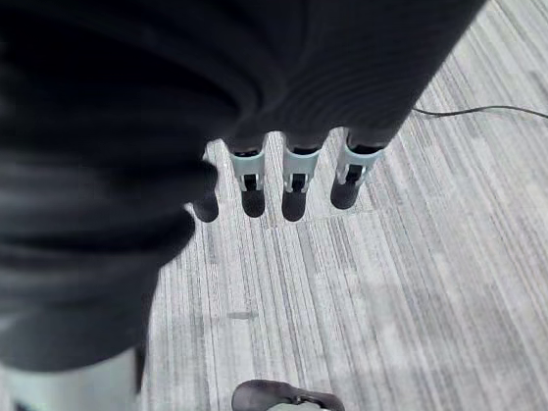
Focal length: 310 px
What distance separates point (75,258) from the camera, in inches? Roughly 2.3 in
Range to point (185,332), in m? Roughly 0.534 m
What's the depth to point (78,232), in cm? Roughly 5.5 cm
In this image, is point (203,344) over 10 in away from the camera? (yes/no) Yes
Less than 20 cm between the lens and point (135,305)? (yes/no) Yes
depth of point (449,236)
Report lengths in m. Roughly 0.672 m
